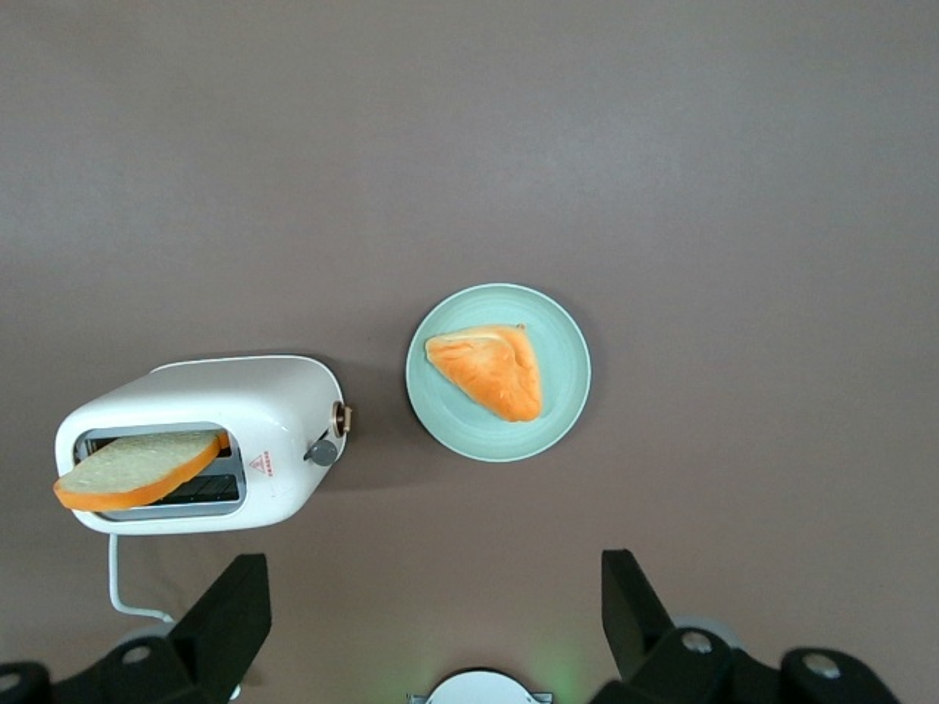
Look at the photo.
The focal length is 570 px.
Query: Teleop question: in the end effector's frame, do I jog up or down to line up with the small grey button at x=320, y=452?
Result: In the gripper's frame, the vertical direction toward the small grey button at x=320, y=452 is down.
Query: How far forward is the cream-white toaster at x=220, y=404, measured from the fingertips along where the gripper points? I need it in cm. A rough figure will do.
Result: About 33 cm along the axis.
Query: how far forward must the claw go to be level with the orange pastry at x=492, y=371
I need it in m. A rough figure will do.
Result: Estimated 0.43 m.
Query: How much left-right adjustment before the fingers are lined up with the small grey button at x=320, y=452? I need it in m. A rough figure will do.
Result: Looks like 0.13 m to the left.
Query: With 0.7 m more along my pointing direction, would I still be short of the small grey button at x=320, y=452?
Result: No.
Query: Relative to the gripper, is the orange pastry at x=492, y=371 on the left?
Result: No.
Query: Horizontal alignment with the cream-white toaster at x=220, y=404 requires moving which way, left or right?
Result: I'd say left.
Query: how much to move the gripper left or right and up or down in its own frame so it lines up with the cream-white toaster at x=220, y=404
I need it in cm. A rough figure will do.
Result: You'd move 21 cm to the left and 3 cm down.
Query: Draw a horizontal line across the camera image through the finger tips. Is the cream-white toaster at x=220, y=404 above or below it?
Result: In the camera image, the cream-white toaster at x=220, y=404 is above the finger tips.
